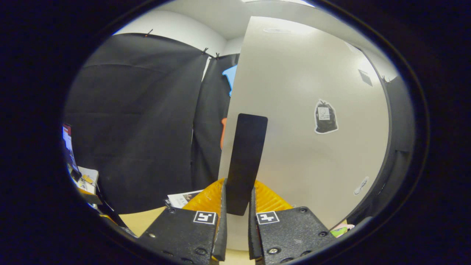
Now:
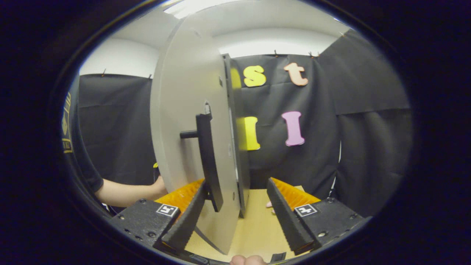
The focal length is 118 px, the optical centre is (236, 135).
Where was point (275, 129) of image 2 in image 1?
hidden
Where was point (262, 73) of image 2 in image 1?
hidden
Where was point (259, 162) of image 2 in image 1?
hidden
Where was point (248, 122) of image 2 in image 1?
hidden
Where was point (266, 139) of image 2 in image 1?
hidden
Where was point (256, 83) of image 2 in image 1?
hidden
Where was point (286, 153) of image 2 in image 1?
hidden
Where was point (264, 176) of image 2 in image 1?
hidden
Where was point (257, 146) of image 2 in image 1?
hidden
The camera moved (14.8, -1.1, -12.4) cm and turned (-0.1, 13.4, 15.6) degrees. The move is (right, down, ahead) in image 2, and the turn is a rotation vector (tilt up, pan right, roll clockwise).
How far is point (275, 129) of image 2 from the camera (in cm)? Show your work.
Same point in image 1: hidden, so can't triangulate
Depth ≈ 73.8 cm
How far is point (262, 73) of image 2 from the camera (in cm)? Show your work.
Same point in image 1: hidden, so can't triangulate
Depth ≈ 75.5 cm
